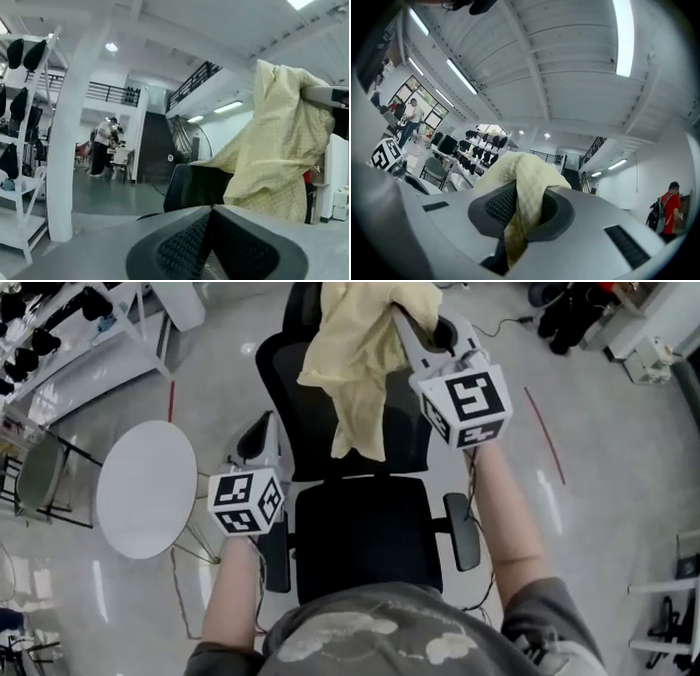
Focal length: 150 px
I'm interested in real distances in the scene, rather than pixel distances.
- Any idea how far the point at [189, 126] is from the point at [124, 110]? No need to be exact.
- ~3.5 metres
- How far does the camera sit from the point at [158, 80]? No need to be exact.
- ~7.6 metres
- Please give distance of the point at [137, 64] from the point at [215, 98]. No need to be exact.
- ~4.8 metres
